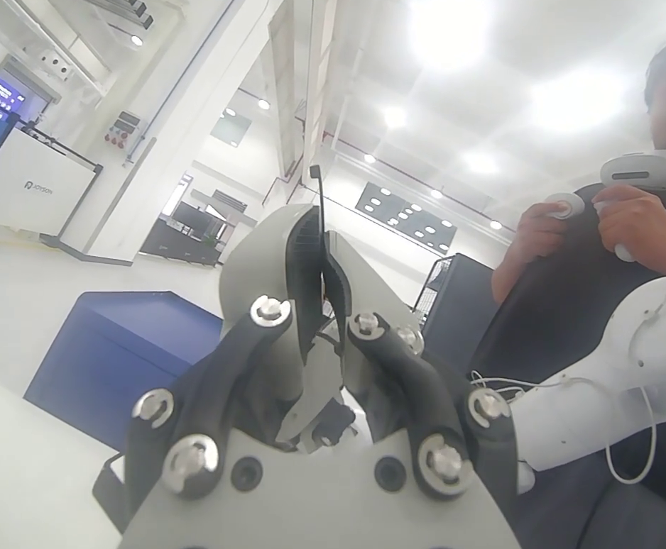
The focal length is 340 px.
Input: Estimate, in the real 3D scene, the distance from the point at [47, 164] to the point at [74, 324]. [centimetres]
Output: Roughly 385.8 centimetres
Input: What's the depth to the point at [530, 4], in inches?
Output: Roughly 211.0 inches
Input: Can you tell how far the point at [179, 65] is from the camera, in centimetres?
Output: Roughly 414.4 centimetres
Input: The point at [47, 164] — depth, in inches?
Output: Roughly 128.3 inches
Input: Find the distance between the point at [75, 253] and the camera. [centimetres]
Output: Roughly 396.1 centimetres
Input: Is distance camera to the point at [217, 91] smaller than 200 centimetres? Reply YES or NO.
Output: NO
